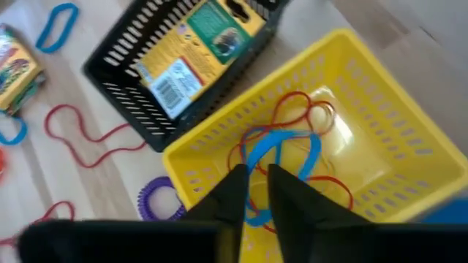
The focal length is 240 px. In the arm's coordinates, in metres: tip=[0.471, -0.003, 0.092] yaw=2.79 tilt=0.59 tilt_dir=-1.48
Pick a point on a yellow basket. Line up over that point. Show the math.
Yellow basket: at (398, 161)
Going straight down, the gripper lands at: (279, 172)
Gap right in the picture: about 0.088 m
Gap up in the picture: about 0.008 m
Picture right, in the arm's axes = (cos(yaw), sin(yaw)) = (cos(2.79), sin(2.79)) = (-0.939, 0.344)
Picture up, in the arm's axes = (-sin(yaw), cos(yaw)) = (-0.344, -0.939)
Move = gap right * picture right + gap up * picture up = 0.088 * (-0.939, 0.344) + 0.008 * (-0.344, -0.939) = (-0.085, 0.023) m
New position = tip + move = (0.471, -0.003) + (-0.085, 0.023) = (0.386, 0.020) m
Length of the move = sqrt((-0.085)^2 + 0.023^2) = 0.088 m
Lined up before moving (within 0.02 m)? 0.088 >= 0.02, so no
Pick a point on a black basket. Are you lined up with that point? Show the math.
Black basket: at (151, 15)
Going straight down, the gripper lands at: (279, 172)
Gap right in the picture: about -0.106 m
Gap up in the picture: about 0.141 m
Picture right, in the arm's axes = (cos(yaw), sin(yaw)) = (cos(2.79), sin(2.79)) = (-0.939, 0.344)
Picture up, in the arm's axes = (-sin(yaw), cos(yaw)) = (-0.344, -0.939)
Move = gap right * picture right + gap up * picture up = -0.106 * (-0.939, 0.344) + 0.141 * (-0.344, -0.939) = (0.051, -0.169) m
New position = tip + move = (0.471, -0.003) + (0.051, -0.169) = (0.522, -0.172) m
Length of the move = sqrt(0.051^2 + (-0.169)^2) = 0.177 m
Lined up (within 0.02 m)? 0.177 >= 0.02, so no
